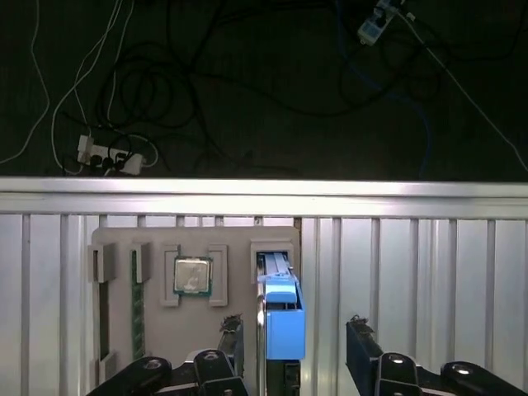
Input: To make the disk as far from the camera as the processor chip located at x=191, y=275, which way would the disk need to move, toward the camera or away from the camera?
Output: away from the camera
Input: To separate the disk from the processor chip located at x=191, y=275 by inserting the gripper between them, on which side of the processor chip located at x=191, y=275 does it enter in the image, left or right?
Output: right
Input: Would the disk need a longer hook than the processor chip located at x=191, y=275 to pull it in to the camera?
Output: no
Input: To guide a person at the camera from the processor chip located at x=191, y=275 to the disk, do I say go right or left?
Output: right
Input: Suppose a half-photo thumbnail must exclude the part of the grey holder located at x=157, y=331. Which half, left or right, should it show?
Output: right
